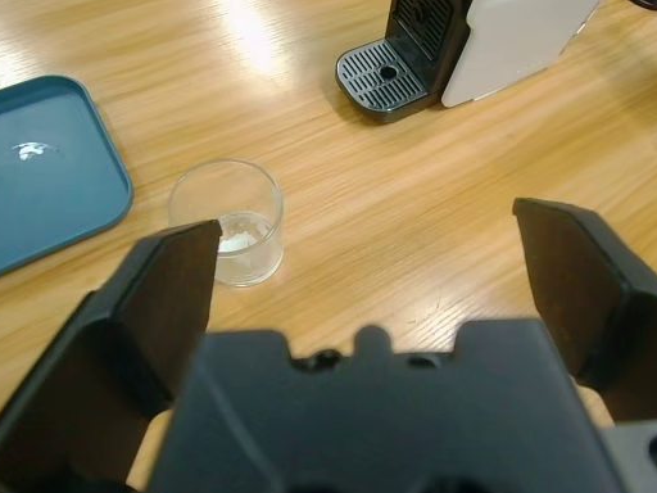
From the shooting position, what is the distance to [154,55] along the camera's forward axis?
1.329 ft

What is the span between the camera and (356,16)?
1.480ft

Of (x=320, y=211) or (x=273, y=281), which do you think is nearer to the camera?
(x=273, y=281)

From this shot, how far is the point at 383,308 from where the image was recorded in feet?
1.069

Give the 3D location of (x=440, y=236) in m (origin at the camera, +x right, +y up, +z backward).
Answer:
(0.107, 0.009, -0.355)

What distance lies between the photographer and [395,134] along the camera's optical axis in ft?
1.295

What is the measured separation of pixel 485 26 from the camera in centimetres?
31.5

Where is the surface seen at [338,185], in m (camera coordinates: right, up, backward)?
(0.010, 0.059, -0.367)

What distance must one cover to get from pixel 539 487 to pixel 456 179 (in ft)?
1.216

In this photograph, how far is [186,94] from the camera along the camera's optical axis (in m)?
0.391

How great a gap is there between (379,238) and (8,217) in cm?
30.8

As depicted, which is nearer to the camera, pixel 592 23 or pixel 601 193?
pixel 601 193

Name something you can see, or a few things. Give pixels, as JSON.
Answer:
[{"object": "tumbler", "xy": [227, 221]}]

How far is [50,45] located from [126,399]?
45.6cm

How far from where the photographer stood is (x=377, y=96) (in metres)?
0.380

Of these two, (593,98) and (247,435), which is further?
(593,98)

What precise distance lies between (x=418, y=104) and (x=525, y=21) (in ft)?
0.387

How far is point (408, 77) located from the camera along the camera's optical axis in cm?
39.0
